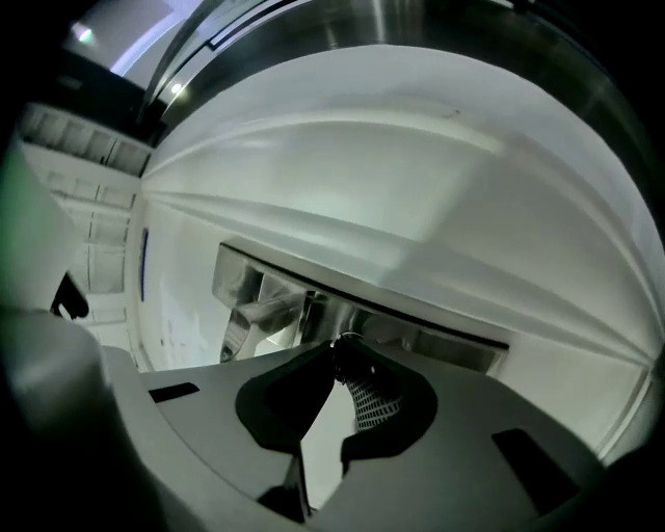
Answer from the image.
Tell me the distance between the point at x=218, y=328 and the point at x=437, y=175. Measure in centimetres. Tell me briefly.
29.4 centimeters
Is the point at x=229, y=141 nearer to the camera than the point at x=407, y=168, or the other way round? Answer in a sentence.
That would be the point at x=407, y=168.
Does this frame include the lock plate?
Yes.
